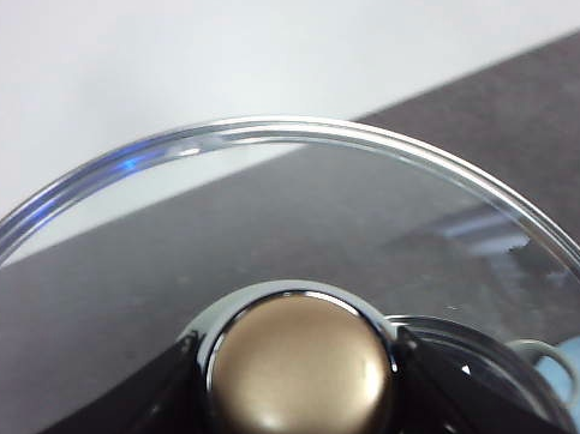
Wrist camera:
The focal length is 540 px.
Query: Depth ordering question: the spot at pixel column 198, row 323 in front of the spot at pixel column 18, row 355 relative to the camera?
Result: yes
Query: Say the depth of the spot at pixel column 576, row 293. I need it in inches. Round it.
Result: 7 inches
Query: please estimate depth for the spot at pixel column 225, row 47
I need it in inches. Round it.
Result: 31 inches
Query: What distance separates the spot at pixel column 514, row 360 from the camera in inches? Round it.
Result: 16 inches
